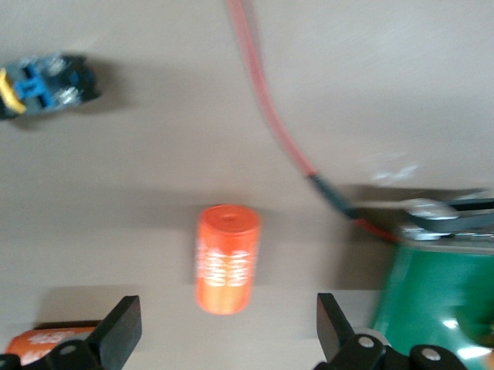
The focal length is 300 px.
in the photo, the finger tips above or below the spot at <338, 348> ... above
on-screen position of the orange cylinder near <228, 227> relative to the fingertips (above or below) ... above
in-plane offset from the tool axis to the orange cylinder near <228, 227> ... 0.5 cm left; 2.7 cm up
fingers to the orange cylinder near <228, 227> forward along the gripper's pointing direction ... 6.3 cm
